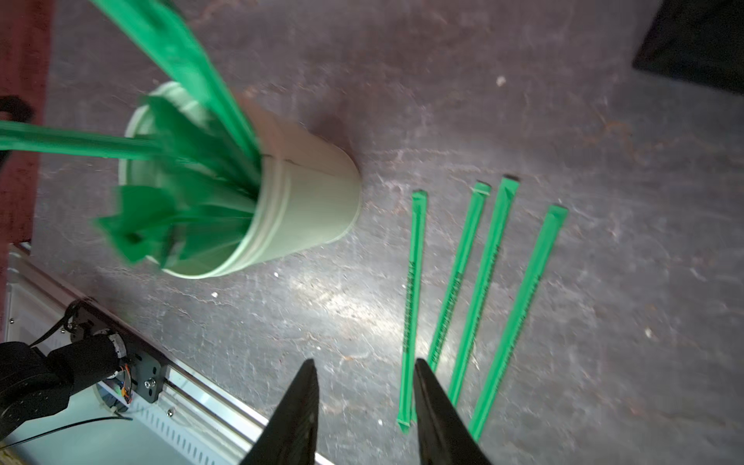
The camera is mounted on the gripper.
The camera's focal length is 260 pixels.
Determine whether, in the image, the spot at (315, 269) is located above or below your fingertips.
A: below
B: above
B
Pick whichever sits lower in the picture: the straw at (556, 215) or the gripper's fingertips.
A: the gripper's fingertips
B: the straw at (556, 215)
A
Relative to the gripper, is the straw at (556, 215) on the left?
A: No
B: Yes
A
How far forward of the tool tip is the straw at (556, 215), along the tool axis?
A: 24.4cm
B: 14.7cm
B
